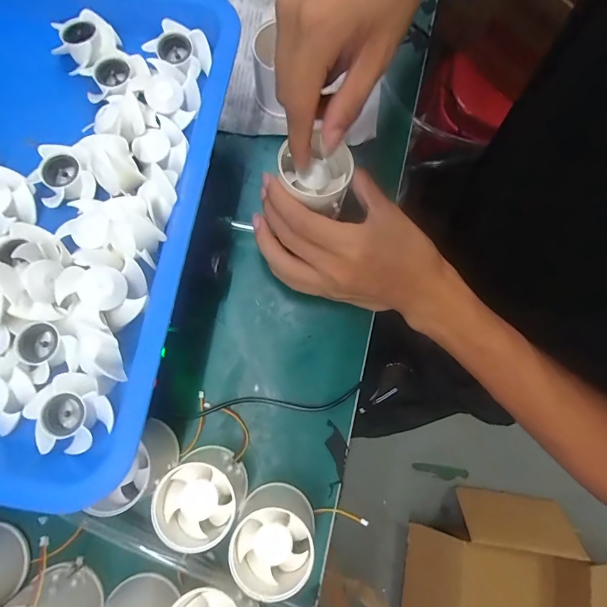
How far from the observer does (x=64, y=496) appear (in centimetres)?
19.2

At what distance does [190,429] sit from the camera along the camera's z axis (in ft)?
0.954

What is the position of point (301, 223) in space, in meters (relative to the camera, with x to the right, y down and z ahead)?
(-0.001, -0.053, 0.252)

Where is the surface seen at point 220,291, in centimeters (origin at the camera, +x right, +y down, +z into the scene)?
(-6.7, -1.0, 30.9)

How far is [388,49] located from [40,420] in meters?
0.279

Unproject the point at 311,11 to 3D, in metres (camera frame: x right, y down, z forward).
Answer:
(0.004, -0.145, 0.188)

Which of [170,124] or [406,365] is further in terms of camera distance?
[406,365]

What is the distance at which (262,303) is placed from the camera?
31.5 cm

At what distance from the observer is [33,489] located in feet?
0.639

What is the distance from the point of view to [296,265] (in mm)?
274

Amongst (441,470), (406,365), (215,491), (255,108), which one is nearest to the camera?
(215,491)

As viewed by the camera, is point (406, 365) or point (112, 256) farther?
point (406, 365)

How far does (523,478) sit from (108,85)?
3.708 ft

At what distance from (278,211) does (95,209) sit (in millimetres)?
118

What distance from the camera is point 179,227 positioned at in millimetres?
225

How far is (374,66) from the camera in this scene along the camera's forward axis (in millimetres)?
211

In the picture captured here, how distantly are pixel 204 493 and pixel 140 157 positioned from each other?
22.2cm

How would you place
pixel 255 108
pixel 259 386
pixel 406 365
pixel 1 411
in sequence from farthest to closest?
1. pixel 406 365
2. pixel 255 108
3. pixel 259 386
4. pixel 1 411

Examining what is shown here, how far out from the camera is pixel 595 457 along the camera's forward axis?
280 millimetres

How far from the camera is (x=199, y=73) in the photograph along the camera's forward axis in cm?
26.3
